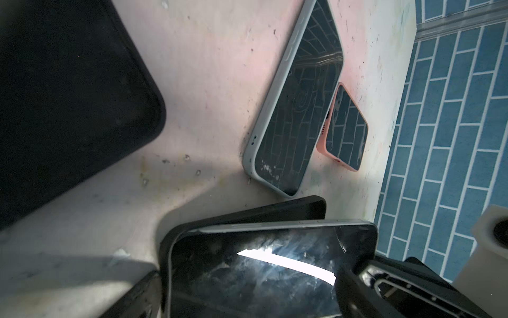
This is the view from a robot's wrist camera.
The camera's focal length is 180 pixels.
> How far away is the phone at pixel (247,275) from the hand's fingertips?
0.6 cm
